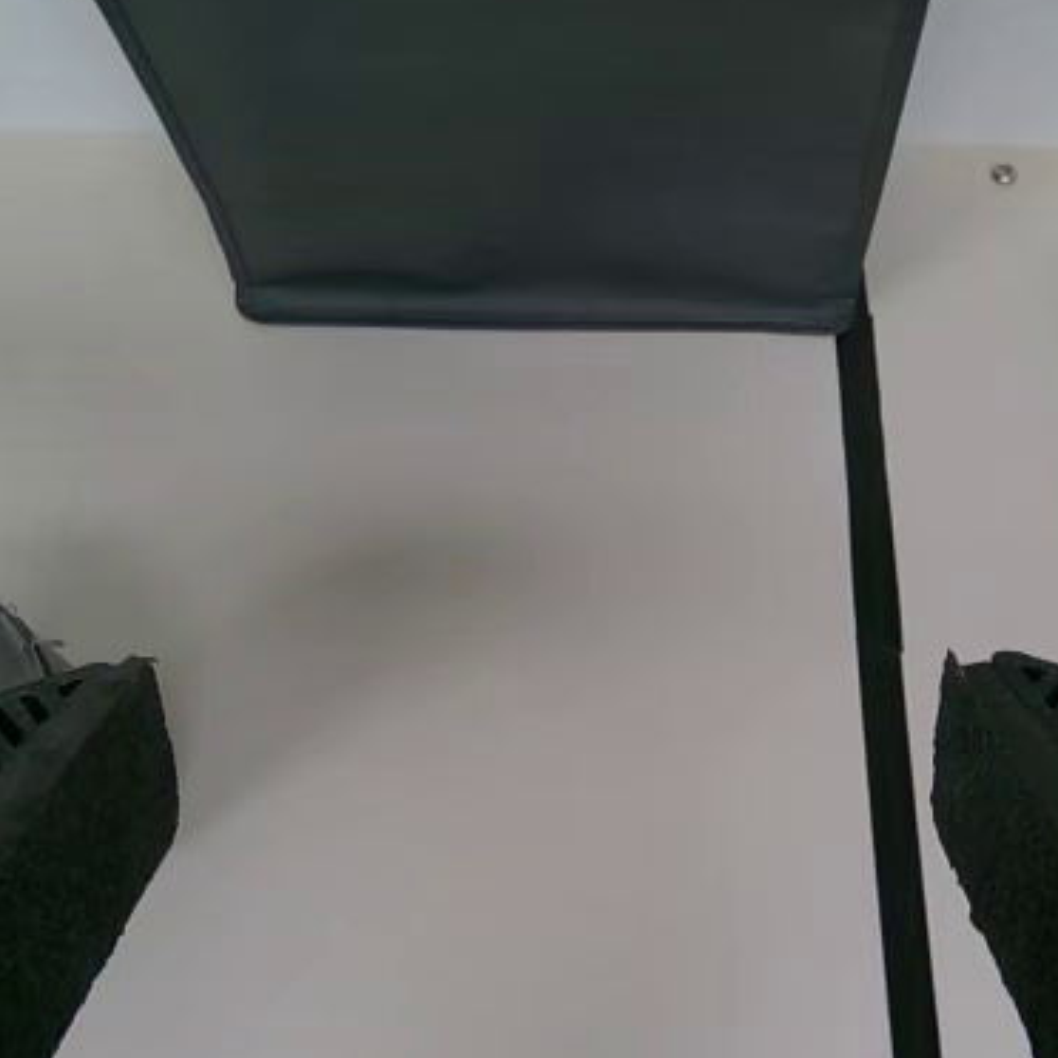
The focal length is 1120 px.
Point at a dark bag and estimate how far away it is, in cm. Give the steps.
Position in the image: (564, 132)
Opposite edges: (172, 133), (894, 133)
Apparent size = 894 - 172 = 722 px
True size: about 28.8 cm
Depth = focal length * true size / apparent size = 1120 * 28.8 / 722 = 44.7 cm
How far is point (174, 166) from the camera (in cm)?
57.7
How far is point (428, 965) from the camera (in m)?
0.41
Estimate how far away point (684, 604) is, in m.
0.48
